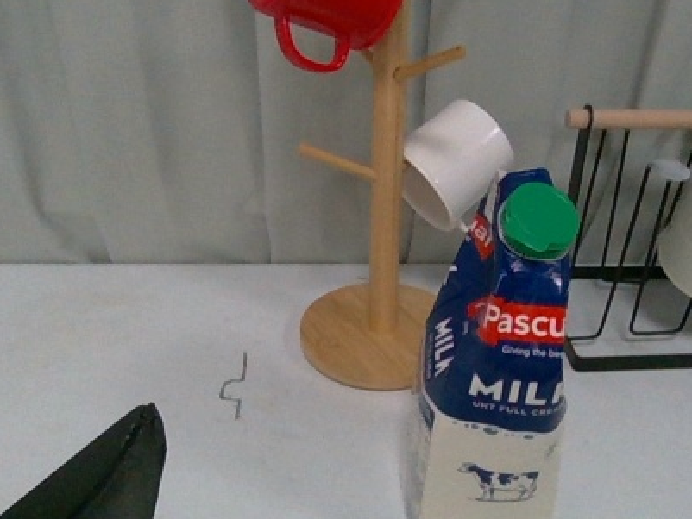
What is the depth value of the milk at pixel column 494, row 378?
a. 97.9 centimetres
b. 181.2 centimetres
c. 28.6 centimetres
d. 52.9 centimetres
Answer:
c. 28.6 centimetres
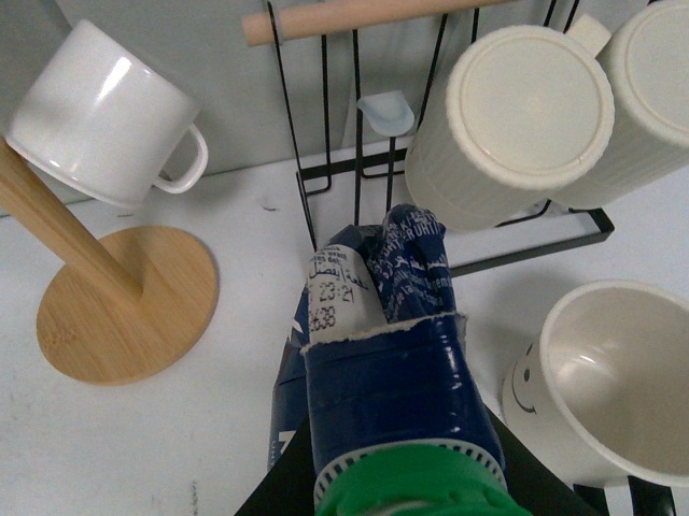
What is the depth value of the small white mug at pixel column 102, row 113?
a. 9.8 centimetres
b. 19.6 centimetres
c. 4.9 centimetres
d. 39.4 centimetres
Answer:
b. 19.6 centimetres
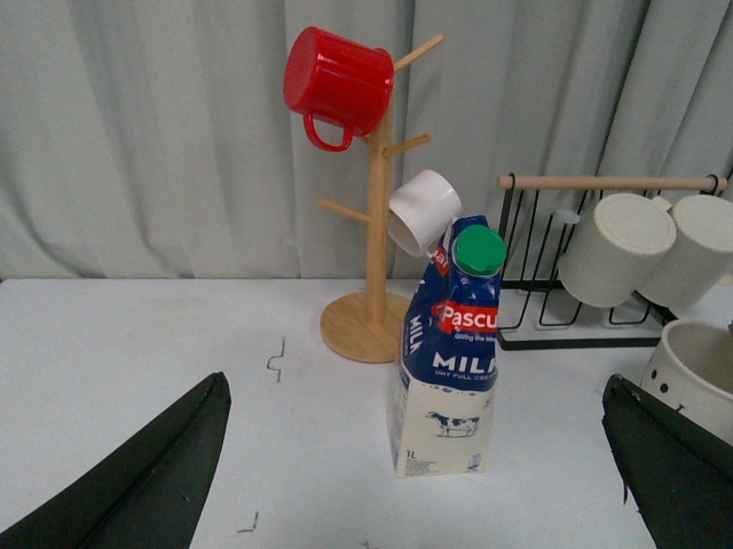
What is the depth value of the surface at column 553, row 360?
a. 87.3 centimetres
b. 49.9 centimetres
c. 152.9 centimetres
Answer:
b. 49.9 centimetres
